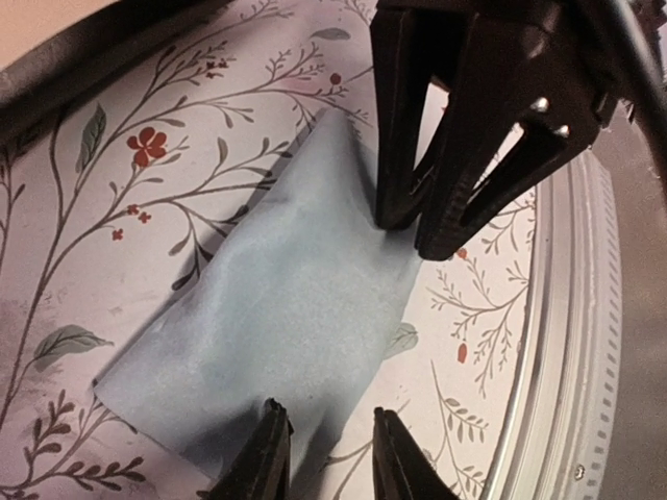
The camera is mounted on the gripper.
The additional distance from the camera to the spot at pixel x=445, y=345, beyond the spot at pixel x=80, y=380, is 55 mm.
